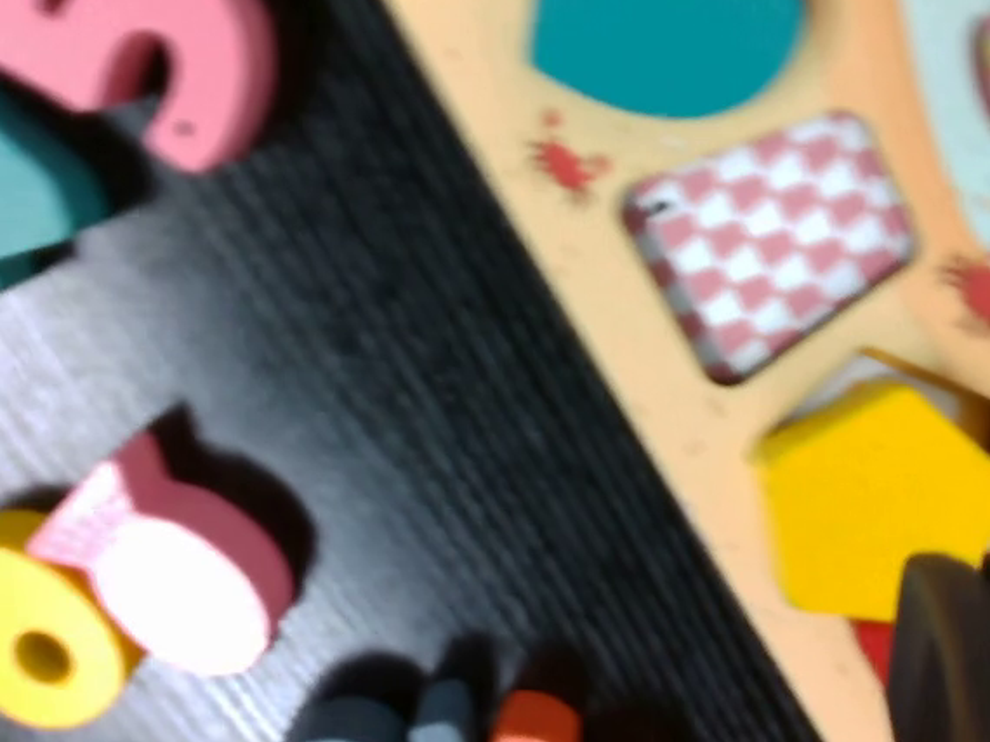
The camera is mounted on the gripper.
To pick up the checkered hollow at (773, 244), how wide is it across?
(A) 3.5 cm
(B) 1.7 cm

A

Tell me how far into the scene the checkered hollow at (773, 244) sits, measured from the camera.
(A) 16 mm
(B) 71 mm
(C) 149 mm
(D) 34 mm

C

